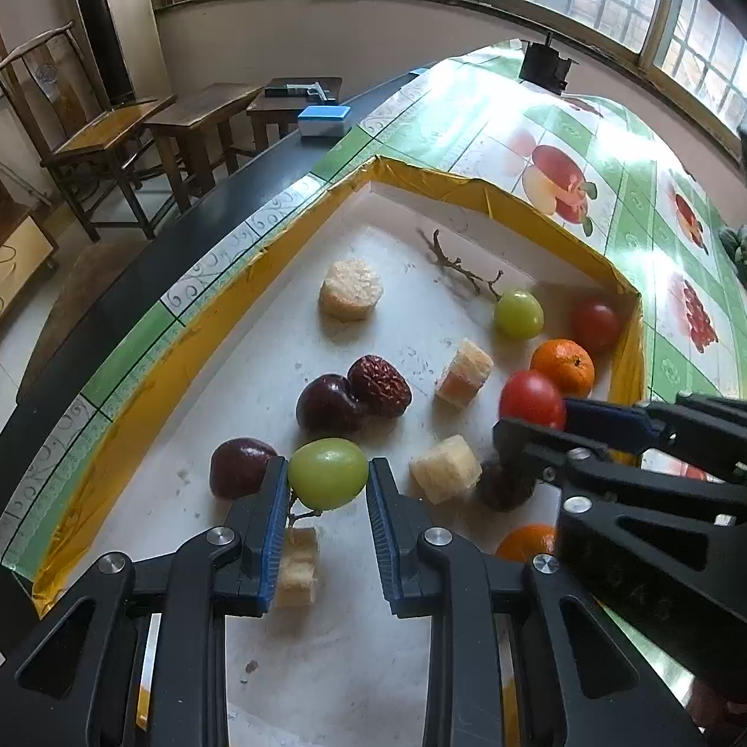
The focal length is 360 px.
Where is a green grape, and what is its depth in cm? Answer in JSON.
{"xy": [329, 470], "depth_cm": 10.9}
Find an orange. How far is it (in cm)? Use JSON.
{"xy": [560, 362], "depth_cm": 14.5}
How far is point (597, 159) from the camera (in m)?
0.224
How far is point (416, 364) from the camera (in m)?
0.171
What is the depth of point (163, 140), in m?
0.925
